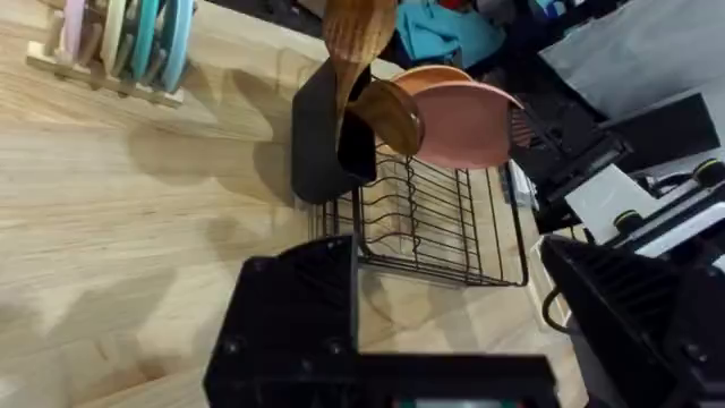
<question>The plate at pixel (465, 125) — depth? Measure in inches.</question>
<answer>About 20.9in</answer>
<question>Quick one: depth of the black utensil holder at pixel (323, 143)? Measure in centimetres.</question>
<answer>About 41.3cm</answer>
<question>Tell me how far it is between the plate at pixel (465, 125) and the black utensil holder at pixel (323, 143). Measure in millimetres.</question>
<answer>About 212mm</answer>
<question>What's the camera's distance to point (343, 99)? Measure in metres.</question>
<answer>About 0.409m</answer>
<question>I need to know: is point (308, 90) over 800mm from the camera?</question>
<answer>No</answer>
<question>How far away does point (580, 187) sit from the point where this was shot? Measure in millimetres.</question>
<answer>About 420mm</answer>
